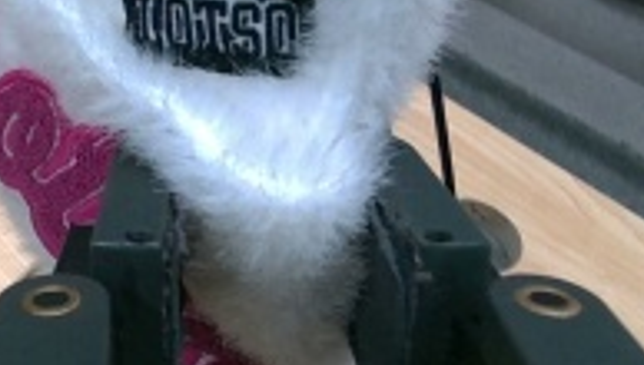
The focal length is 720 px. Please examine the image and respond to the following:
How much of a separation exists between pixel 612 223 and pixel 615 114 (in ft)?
3.590

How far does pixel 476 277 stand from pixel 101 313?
0.038 m

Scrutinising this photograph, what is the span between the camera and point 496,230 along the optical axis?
1.372 ft

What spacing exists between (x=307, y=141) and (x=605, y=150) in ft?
4.559

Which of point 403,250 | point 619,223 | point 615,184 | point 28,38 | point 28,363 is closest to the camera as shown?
point 28,363

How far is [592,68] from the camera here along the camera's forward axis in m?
1.541

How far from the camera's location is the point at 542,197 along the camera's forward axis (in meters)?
0.442

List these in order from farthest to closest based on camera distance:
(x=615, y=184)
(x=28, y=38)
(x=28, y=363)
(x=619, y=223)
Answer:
(x=615, y=184) > (x=619, y=223) > (x=28, y=38) > (x=28, y=363)

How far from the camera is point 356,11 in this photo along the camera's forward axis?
0.086 m

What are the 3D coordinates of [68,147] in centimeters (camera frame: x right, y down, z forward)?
(-3.8, -0.5, 10.4)

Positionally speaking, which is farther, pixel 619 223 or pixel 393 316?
pixel 619 223

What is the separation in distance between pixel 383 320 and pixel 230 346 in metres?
0.025

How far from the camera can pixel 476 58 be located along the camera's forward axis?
1.495m

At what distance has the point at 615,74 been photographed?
153.7 centimetres

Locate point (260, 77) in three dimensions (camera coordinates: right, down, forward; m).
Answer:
(-0.008, -0.013, 0.092)

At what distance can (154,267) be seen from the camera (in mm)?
75

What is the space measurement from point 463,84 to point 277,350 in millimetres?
1384

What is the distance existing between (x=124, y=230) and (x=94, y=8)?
3.5cm

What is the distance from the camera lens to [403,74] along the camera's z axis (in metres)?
0.087

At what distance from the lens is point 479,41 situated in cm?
153.6

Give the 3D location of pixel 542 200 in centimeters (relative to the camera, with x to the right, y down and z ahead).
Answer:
(12.3, 1.0, 44.1)

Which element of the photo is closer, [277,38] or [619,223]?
[277,38]

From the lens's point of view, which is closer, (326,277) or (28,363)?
(28,363)
